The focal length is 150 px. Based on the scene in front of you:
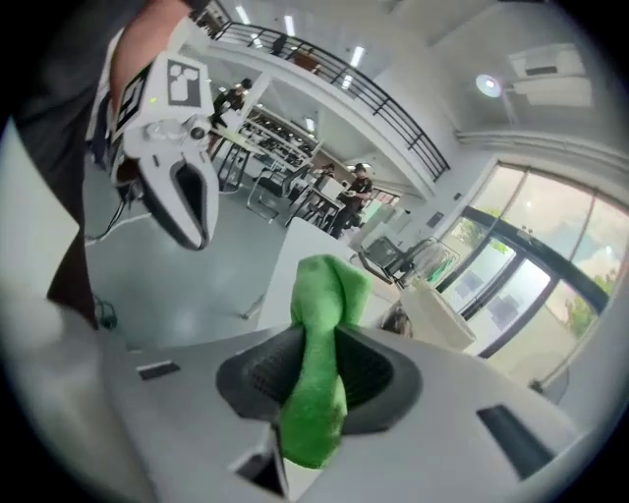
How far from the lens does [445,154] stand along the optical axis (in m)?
3.157

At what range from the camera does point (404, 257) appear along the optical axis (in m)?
3.255

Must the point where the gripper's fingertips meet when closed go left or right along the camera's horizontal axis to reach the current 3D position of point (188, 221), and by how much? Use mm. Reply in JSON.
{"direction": "left", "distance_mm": 118}

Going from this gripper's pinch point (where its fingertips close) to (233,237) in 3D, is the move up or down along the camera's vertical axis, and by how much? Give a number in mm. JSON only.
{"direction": "up", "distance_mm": 192}

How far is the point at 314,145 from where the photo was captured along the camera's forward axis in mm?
3248

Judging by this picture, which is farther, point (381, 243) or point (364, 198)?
point (381, 243)

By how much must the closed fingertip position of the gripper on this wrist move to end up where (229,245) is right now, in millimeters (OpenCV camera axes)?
(-940, -100, 1289)

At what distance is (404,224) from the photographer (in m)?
4.143

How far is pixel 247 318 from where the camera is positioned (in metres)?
0.973

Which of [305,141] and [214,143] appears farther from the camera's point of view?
[305,141]

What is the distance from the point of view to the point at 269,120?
291.4cm

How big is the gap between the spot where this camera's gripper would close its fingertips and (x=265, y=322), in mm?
132

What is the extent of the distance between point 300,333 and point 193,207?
0.541 feet

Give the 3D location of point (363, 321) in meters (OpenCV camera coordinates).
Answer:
(0.107, 0.182, 0.345)

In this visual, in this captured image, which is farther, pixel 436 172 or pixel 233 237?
pixel 436 172

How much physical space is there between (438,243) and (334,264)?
4094 mm

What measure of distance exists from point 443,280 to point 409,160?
2978mm

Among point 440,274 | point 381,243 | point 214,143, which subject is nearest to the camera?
point 214,143

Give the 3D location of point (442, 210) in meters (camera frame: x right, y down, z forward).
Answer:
(3.112, -0.995, 3.085)

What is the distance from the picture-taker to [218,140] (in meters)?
1.954

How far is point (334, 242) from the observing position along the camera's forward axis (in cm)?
68.5

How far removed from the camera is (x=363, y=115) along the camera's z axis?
2.599m

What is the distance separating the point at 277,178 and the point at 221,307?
2.155m

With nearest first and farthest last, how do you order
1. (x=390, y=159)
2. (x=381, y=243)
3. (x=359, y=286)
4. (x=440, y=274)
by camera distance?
(x=359, y=286)
(x=440, y=274)
(x=390, y=159)
(x=381, y=243)

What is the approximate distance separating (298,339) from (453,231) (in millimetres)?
4286

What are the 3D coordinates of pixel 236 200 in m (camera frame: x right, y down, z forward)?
(-1.346, -0.780, 2.116)

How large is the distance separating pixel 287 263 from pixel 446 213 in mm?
4203
